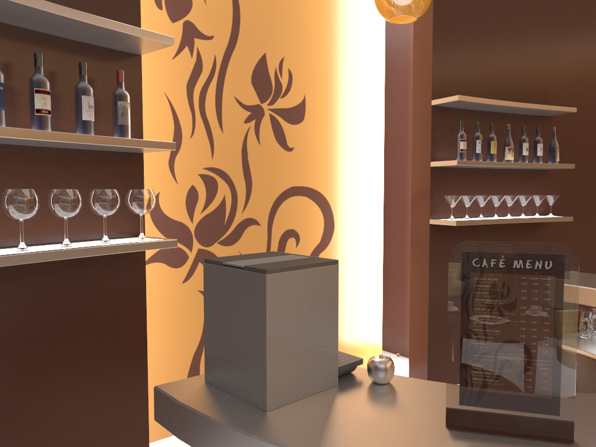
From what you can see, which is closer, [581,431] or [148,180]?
[581,431]

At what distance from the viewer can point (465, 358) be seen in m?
1.13

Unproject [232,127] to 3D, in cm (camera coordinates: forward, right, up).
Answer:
(359, -46, 67)

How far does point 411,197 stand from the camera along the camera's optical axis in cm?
397

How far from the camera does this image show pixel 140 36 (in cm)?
208

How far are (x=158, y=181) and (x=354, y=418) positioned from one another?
242 centimetres

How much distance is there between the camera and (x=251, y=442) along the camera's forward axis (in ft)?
3.64

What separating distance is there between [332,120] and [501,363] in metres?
3.27

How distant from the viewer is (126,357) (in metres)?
2.37

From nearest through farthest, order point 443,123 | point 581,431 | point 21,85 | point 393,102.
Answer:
point 581,431, point 21,85, point 443,123, point 393,102

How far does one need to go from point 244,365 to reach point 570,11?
14.6 feet

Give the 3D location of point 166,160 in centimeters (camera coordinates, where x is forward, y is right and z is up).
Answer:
(330, -84, 40)

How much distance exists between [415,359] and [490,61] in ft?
7.86

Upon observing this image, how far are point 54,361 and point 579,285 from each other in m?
2.66

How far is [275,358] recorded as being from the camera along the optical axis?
1.23 m

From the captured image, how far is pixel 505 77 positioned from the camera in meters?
4.11

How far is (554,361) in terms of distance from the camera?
3.56 ft

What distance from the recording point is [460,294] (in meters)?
1.13

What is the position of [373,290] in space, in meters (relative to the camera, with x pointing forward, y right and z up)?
(4.59, 0.67, -0.60)

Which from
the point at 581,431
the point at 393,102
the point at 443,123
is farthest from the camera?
the point at 393,102

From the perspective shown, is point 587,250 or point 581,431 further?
point 587,250

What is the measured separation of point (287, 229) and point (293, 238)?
98mm
